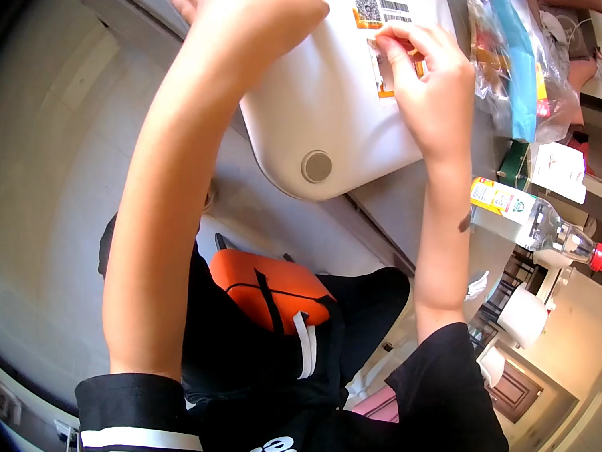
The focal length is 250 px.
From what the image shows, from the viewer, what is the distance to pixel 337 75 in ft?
0.50

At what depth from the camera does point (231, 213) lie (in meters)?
0.65

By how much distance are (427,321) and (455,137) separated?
0.21 metres

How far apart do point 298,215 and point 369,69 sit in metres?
0.64

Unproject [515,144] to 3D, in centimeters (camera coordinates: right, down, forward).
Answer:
(43.8, -17.0, 33.6)

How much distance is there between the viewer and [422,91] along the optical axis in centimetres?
13.2

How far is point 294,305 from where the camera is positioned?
466 millimetres

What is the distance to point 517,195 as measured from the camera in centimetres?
20.5

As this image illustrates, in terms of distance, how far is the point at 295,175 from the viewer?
6.70 inches

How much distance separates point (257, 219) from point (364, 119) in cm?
55.4

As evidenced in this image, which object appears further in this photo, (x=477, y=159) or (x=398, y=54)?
(x=477, y=159)

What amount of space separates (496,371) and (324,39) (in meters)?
3.41

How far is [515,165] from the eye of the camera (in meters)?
0.32

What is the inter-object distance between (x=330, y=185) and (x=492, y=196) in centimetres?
22.1

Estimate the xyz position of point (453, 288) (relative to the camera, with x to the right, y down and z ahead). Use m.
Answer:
(0.162, 0.068, 0.220)

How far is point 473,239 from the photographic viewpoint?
38.0 centimetres

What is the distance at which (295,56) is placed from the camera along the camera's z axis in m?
0.14

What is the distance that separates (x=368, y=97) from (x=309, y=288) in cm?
42.7

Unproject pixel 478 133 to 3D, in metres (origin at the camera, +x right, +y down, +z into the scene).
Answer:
(0.278, -0.149, 0.292)
